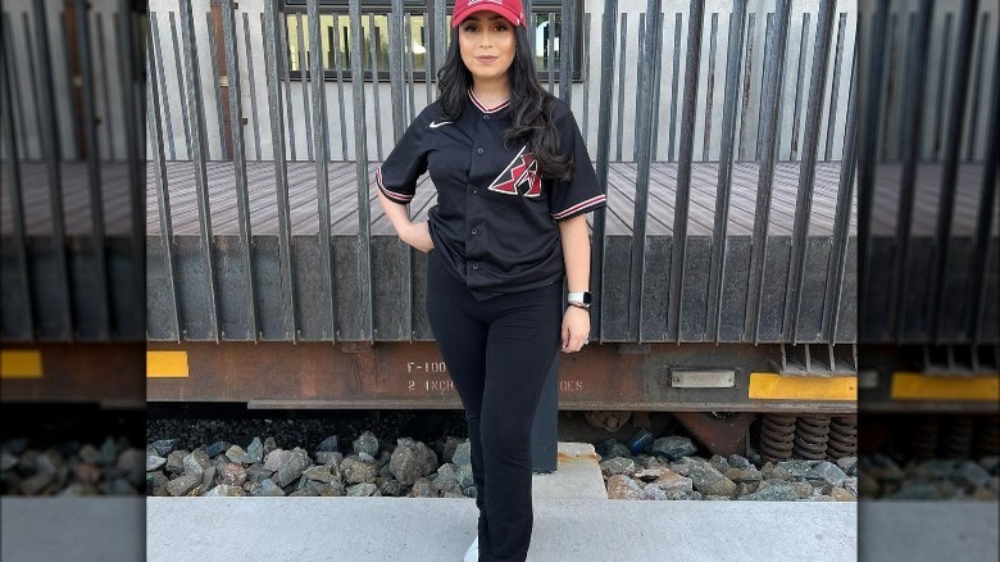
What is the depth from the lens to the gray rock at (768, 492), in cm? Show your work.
Opposite edges: (738, 497), (798, 496)
True span parallel to the image plane ≈ 27.4 cm
Span in the image = √((798 - 738)² + (497 - 496)²) = 60 px
Focal length ≈ 730 px
Distance from the camera = focal length × true span / span in the image = 730 × 27.4 / 60 = 333.4 cm
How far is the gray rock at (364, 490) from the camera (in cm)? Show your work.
Opposite edges: (346, 490), (379, 490)
True span parallel to the image plane ≈ 15.0 cm
Span in the image = 379 - 346 = 33 px
Distance from the camera = focal length × true span / span in the image = 730 × 15.0 / 33 = 331.8 cm
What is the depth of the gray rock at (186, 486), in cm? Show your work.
Opposite edges: (167, 492), (202, 475)
True span parallel to the image plane ≈ 17.9 cm
Span in the image = √((202 - 167)² + (492 - 475)²) = 39 px
Distance from the camera = focal length × true span / span in the image = 730 × 17.9 / 39 = 335.1 cm
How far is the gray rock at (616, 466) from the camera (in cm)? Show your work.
Opposite edges: (600, 467), (635, 465)
True span parallel to the image plane ≈ 16.9 cm
Span in the image = √((635 - 600)² + (467 - 465)²) = 35 px
Distance from the camera = focal length × true span / span in the image = 730 × 16.9 / 35 = 352.5 cm
